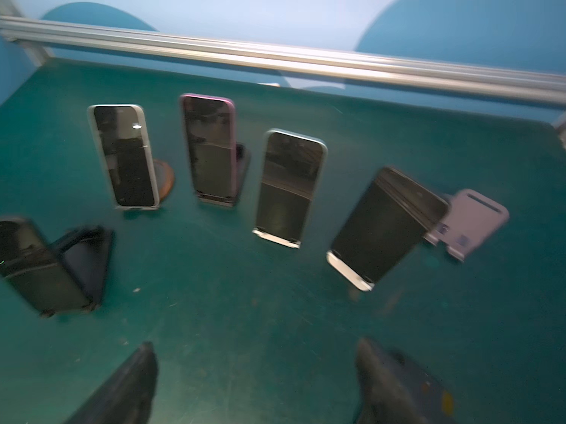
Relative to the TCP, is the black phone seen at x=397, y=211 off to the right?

Yes.

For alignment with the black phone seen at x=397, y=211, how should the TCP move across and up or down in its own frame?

Right 15.2 cm; down 2.5 cm.

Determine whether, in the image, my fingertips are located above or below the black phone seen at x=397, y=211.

Below.

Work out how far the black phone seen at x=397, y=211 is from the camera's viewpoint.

Roughly 26.5 cm.

